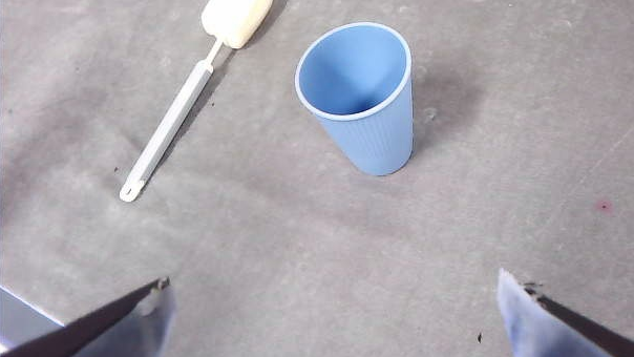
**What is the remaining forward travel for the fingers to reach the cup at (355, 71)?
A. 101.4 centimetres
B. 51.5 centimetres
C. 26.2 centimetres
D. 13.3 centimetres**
C

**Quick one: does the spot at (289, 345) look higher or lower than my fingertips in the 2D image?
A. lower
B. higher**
A

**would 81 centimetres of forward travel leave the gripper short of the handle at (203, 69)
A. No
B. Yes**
A

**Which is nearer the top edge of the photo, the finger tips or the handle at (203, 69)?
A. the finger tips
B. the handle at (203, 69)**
B

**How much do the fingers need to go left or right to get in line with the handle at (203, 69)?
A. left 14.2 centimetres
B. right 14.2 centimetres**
A

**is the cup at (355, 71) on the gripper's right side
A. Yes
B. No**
A

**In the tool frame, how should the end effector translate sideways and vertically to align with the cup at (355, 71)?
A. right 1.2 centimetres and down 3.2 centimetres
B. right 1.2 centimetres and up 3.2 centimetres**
B

